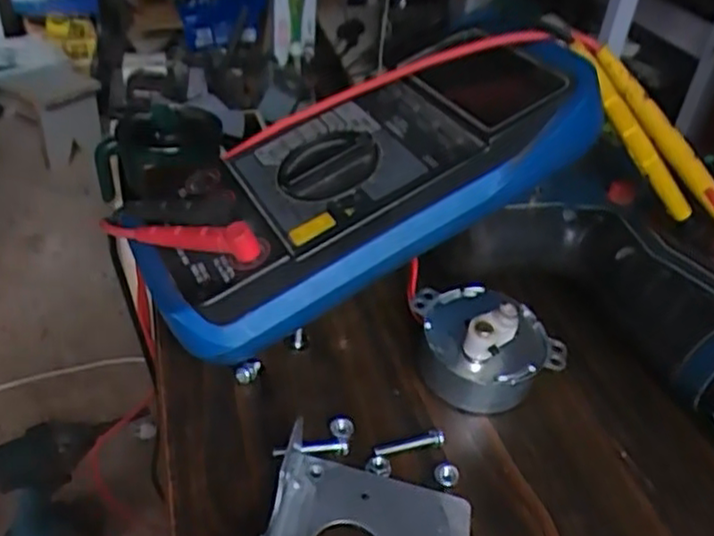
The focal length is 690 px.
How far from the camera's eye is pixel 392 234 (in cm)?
26.3

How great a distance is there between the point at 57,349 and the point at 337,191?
3.809ft

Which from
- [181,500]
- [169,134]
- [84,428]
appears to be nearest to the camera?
[181,500]

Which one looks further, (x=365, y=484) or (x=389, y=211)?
(x=389, y=211)

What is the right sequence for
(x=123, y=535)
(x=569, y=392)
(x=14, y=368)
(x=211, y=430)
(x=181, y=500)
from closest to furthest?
(x=181, y=500), (x=211, y=430), (x=569, y=392), (x=123, y=535), (x=14, y=368)

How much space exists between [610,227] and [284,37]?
1.52m

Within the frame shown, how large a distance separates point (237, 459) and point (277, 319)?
0.05m

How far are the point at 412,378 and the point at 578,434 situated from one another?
2.65 inches

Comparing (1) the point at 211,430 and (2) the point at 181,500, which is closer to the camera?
(2) the point at 181,500

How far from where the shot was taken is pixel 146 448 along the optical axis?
1.15m

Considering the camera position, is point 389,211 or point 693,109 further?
point 693,109

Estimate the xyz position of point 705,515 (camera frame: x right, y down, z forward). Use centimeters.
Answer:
(12.4, 8.8, 24.4)

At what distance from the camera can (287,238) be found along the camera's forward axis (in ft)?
0.85

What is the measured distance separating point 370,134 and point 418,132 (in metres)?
0.02

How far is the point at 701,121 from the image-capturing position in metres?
1.15

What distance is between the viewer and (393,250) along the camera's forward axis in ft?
0.86

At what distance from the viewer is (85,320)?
1341 mm

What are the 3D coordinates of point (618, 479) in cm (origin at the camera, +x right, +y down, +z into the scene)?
(9.5, 7.6, 24.9)

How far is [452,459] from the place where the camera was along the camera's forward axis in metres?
0.25

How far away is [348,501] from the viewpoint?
0.751 ft

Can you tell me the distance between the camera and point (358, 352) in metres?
0.29

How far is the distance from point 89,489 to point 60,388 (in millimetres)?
346

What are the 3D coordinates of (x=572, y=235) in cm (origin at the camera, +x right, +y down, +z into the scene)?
(9.7, -1.5, 31.0)
